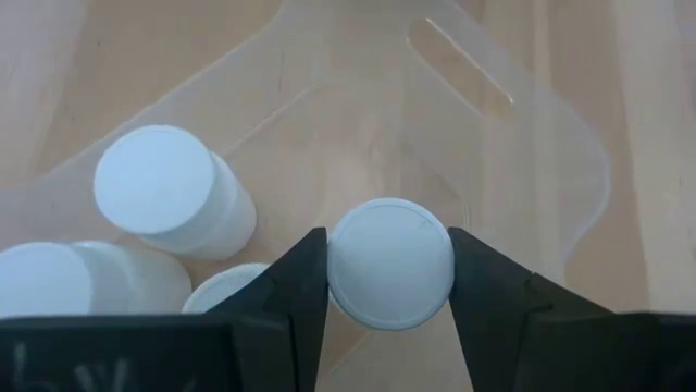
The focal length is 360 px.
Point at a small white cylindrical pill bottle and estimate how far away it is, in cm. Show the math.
Position in the image: (390, 262)
Endpoints: (390, 198), (390, 329)
Size in the image = 329 - 198 = 131 px
True size ~ 3.6 cm
Distance from the camera = focal length * true size / size in the image = 360 * 3.6 / 131 = 9.9 cm
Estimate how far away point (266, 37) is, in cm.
21.0
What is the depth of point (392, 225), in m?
0.100
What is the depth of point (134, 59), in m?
0.198
